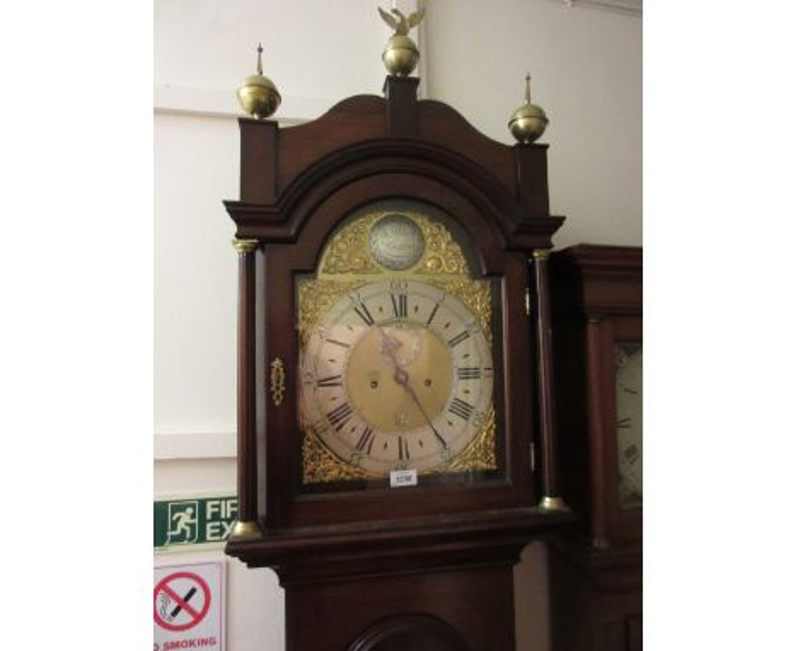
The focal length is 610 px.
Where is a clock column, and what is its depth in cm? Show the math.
Location: (248, 392)
Edge pixels: (244, 539), (248, 239)
Span in the image = sqrt((248 - 244)^2 + (539 - 239)^2) = 300 px
Real span: about 44.3 cm
Distance from the camera = focal length * real span / span in the image = 610 * 44.3 / 300 = 90.1 cm
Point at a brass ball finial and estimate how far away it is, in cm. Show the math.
Location: (260, 92)
Edge pixels: (258, 43), (260, 118)
Span in the image = sqrt((260 - 258)^2 + (118 - 43)^2) = 75 px
Real span: about 11.3 cm
Distance from the camera = focal length * real span / span in the image = 610 * 11.3 / 75 = 91.9 cm
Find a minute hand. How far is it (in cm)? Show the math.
Location: (411, 392)
Edge pixels: (393, 358), (445, 447)
Span in the image = sqrt((445 - 393)^2 + (447 - 358)^2) = 103 px
Real span: about 16.3 cm
Distance from the camera = focal length * real span / span in the image = 610 * 16.3 / 103 = 96.5 cm
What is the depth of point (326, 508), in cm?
91.4
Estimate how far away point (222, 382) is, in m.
1.238
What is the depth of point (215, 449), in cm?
120.9
